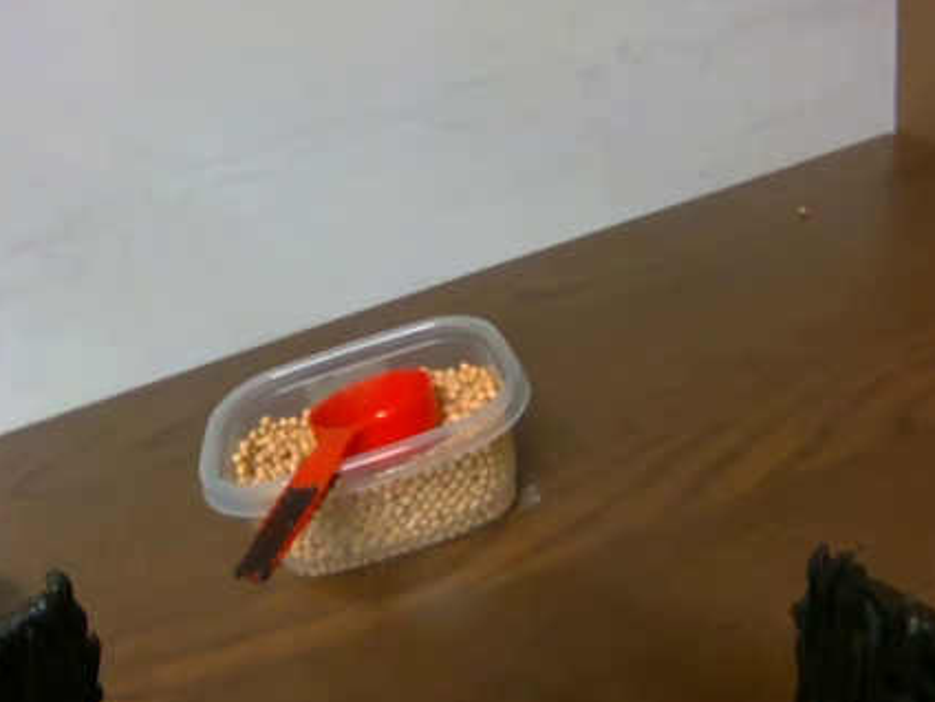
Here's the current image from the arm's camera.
the scoop at (378,411) left-right relation to gripper: left
